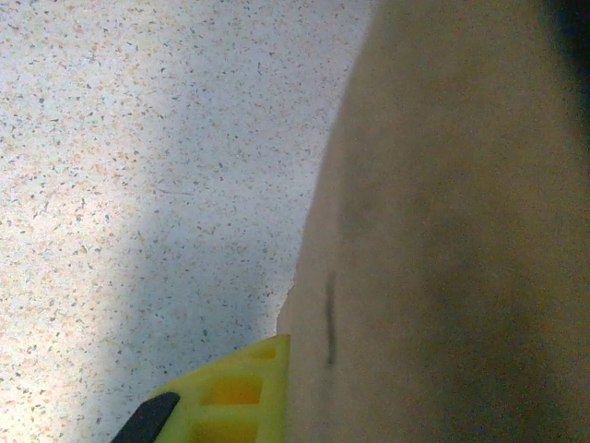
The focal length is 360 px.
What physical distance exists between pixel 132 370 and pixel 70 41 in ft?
0.840

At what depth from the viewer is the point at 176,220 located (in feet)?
0.964

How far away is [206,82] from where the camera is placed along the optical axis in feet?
1.023

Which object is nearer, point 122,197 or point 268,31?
point 122,197

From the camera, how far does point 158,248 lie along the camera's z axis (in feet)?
0.940

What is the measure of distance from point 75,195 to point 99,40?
124 mm

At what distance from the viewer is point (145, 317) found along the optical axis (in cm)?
27.9

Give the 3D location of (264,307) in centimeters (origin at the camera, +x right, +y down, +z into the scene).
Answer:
(-2.7, 7.7, 31.7)

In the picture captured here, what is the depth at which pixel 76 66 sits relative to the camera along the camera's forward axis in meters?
0.272

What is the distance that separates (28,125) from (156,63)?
10.7 cm

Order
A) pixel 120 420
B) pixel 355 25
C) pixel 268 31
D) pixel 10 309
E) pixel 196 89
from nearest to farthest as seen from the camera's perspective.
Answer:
pixel 10 309
pixel 120 420
pixel 196 89
pixel 268 31
pixel 355 25

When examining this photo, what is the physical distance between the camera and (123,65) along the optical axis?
0.286 meters

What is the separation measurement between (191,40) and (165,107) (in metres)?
0.066

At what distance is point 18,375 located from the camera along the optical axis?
0.803 ft

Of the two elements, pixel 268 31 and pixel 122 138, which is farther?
pixel 268 31

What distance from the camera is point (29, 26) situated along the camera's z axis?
263mm

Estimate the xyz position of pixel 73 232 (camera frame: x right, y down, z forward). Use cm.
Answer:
(-16.4, 0.8, 26.4)
